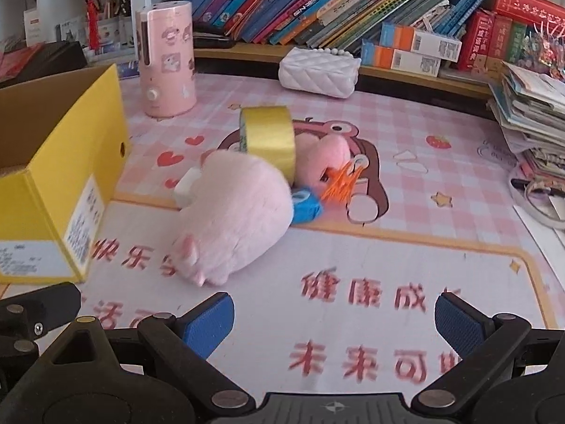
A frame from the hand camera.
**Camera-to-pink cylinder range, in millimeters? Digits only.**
405

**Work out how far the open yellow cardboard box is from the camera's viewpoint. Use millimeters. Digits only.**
176

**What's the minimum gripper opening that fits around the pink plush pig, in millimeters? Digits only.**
76

